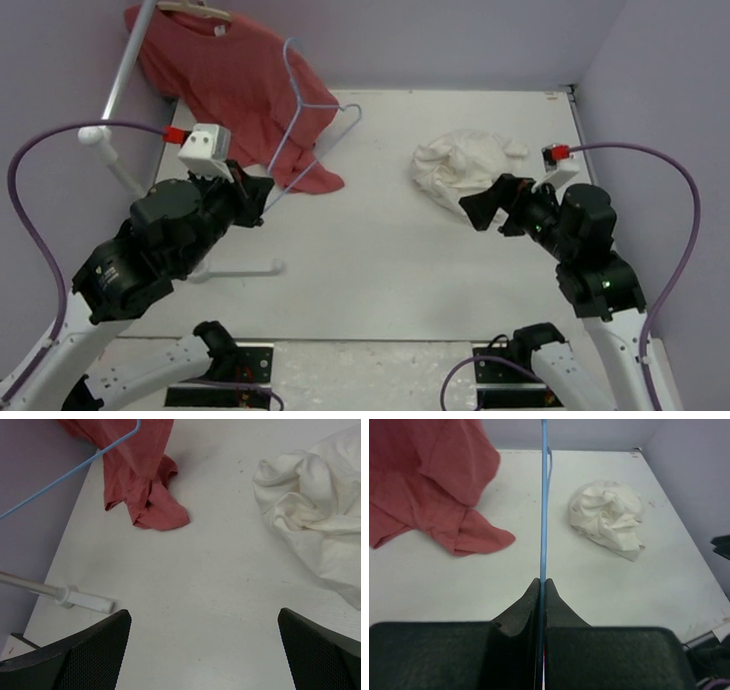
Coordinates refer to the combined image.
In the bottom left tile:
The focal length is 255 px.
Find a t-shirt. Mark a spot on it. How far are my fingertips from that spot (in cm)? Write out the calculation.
Where the fingertips would meet: pixel (204, 608), depth ≈ 14.9 cm
T-shirt: pixel (337, 535), depth ≈ 35.1 cm
Ahead = object depth − fingertip depth = 35.1 − 14.9 = 20.2 cm
Right of the fingertips ≈ 18.3 cm
Down from the fingertips ≈ -7.7 cm
Total distance = √(ahead² + right² + down²) = √(20.2² + 18.3² + (-7.7)²) = 28.3 cm
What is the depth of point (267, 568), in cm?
42.8
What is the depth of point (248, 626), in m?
0.415
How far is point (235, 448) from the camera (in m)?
0.545
